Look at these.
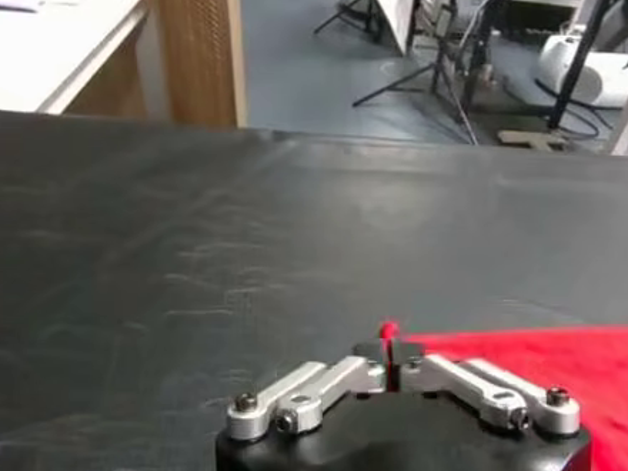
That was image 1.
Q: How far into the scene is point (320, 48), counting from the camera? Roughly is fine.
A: approx. 2.8 m
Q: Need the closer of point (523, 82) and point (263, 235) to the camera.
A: point (263, 235)
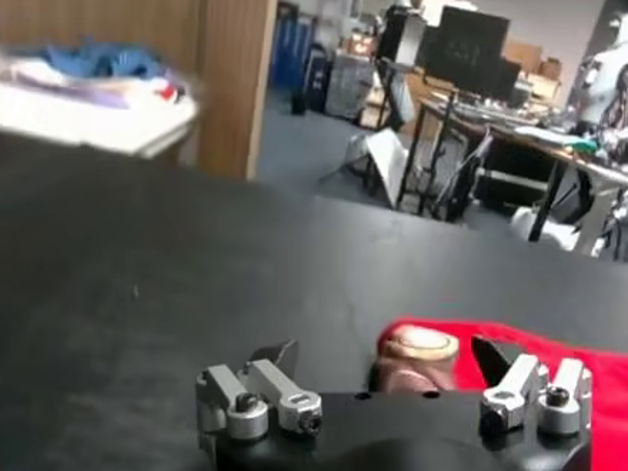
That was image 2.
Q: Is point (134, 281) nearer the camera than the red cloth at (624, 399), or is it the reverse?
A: the red cloth at (624, 399)
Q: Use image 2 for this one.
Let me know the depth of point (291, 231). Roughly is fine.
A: approx. 0.5 m
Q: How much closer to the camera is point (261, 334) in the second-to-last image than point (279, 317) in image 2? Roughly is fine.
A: 0.1 m
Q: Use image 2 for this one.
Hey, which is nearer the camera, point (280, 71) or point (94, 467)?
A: point (94, 467)
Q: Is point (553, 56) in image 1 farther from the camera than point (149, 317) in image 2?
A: yes
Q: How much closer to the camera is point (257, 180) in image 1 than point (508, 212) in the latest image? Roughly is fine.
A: 3.5 m
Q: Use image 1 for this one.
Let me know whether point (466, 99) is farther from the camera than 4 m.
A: no
